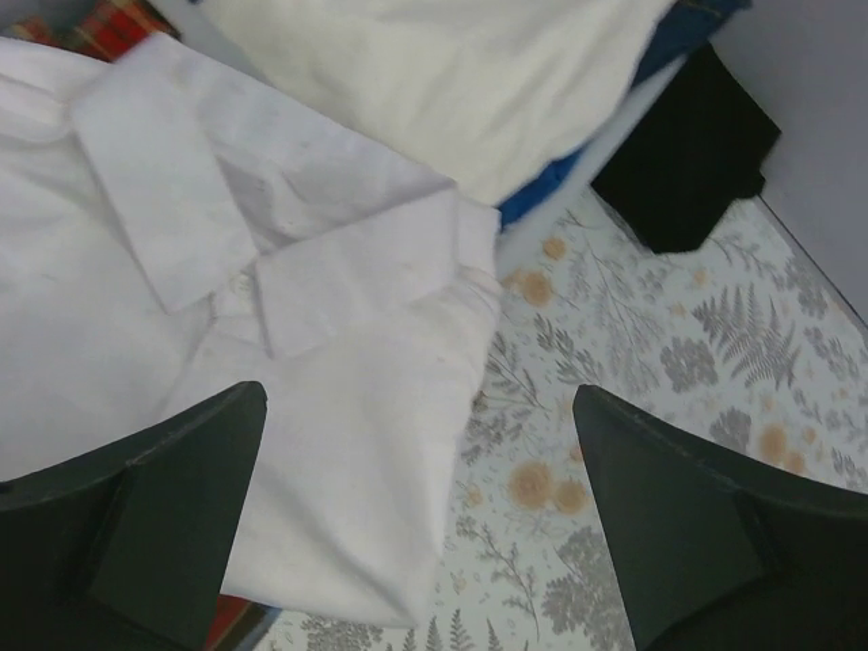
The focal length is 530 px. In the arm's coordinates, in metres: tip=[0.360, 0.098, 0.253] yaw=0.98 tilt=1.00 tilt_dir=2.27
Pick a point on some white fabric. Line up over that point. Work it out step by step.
White fabric: at (360, 315)
Spot straight below the gripper: (333, 382)
Error right in the image ≈ 0.012 m
Error up in the image ≈ 0.031 m
Image right, in the arm's axes = (cos(yaw), sin(yaw)) = (cos(0.98), sin(0.98)) = (0.557, 0.830)
Image up, in the arm's axes = (-sin(yaw), cos(yaw)) = (-0.830, 0.557)
Move = error right · image right + error up · image up = 0.012 · (0.557, 0.830) + 0.031 · (-0.830, 0.557) = (-0.019, 0.027) m
New position = tip + move = (0.360, 0.098) + (-0.019, 0.027) = (0.341, 0.125) m
Length of the move = √((-0.019)² + 0.027²) = 0.033 m
Lined up before moving (within 0.02 m)? 0.033 ≥ 0.02, so no
